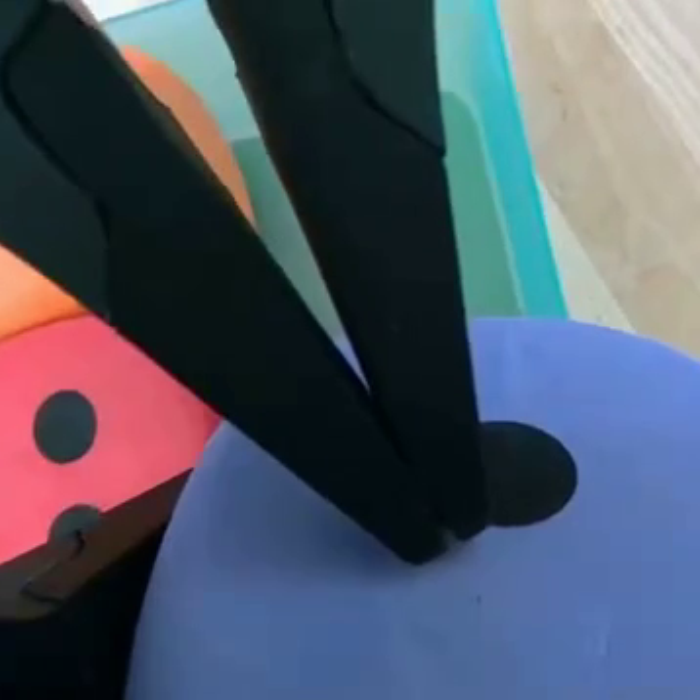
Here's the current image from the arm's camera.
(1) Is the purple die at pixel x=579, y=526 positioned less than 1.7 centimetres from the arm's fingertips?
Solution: Nope
